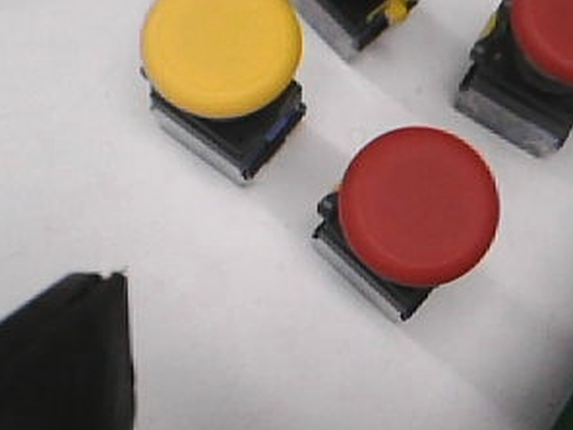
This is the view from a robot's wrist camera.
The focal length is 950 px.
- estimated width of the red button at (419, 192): 3.8 centimetres
